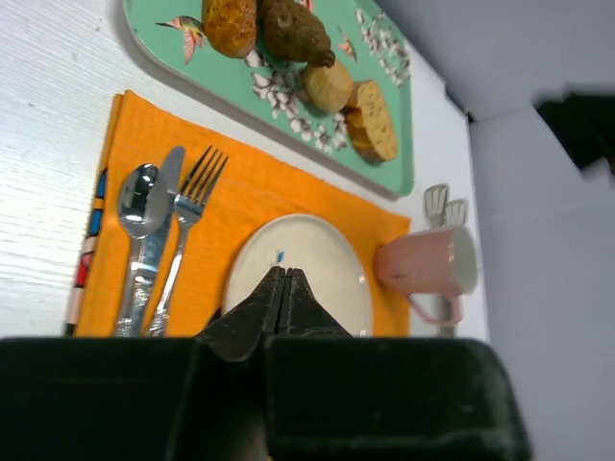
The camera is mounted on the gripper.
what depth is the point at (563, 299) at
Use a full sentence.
Looking through the camera, the point at (563, 299) is about 72.2 cm away.
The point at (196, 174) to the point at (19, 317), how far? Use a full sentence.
Between the point at (196, 174) and the point at (19, 317), the distance is 16.0 cm.
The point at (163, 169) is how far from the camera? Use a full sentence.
Seen from the camera, the point at (163, 169) lies at a depth of 30.3 cm.
